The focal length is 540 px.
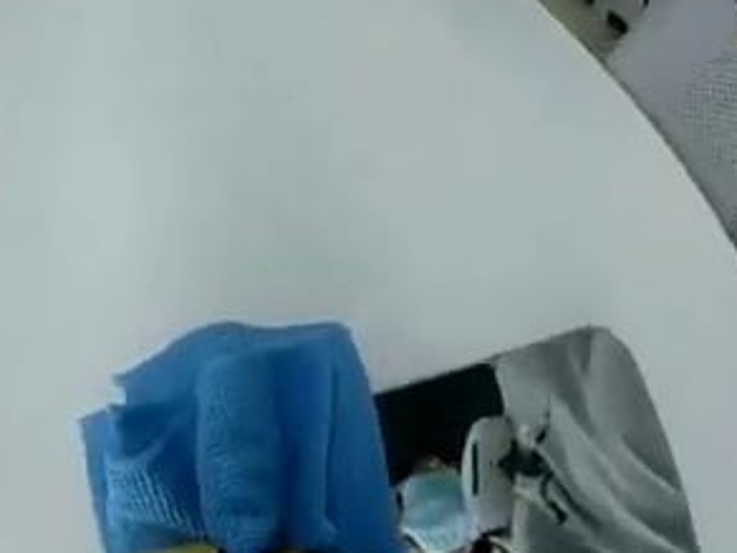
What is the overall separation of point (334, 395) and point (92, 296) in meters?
0.088

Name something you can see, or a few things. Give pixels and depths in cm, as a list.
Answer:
- white table (31,142): 18.3 cm
- blue cleaning cloth (246,445): 11.1 cm

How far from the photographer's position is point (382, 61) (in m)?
0.241

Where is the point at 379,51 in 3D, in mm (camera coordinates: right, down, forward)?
(10, -108, 245)

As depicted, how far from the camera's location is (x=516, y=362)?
0.167m

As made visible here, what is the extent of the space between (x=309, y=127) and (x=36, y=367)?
5.35 inches

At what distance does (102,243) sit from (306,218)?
0.071 metres

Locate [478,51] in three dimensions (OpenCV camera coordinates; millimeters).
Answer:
(63, -117, 261)

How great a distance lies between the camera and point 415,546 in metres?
0.133

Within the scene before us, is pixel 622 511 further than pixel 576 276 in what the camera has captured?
No

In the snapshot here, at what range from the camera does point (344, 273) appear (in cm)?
17.6

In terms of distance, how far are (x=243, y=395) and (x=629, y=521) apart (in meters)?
0.132

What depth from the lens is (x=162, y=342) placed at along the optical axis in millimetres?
151

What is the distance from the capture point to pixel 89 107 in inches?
7.79

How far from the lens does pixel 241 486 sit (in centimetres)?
10.6

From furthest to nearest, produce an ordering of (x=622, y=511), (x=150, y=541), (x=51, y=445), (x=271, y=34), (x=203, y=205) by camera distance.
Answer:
(x=271, y=34), (x=203, y=205), (x=622, y=511), (x=51, y=445), (x=150, y=541)

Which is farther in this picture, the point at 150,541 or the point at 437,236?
the point at 437,236

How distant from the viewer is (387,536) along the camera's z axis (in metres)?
0.118
